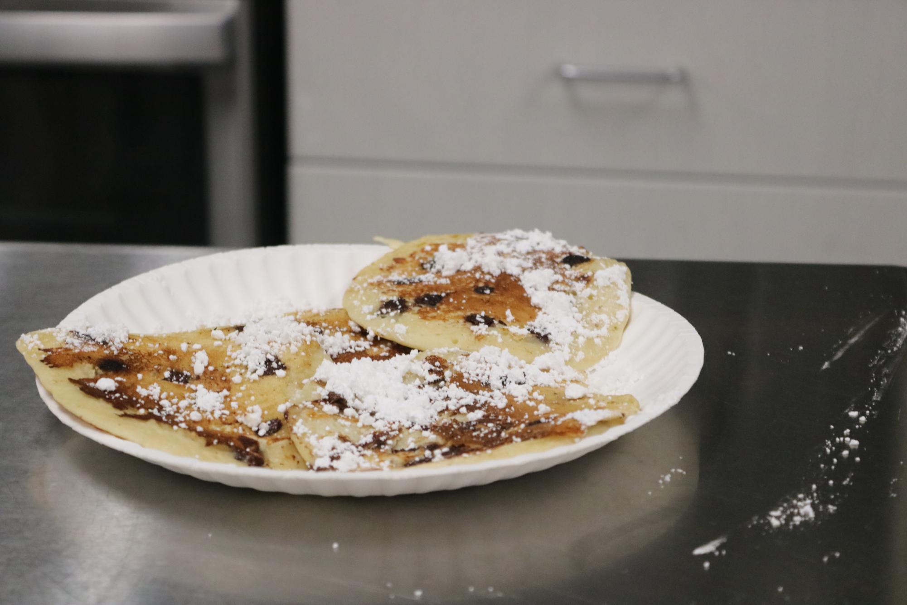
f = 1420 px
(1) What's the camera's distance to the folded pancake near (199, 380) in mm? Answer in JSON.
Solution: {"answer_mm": 500}
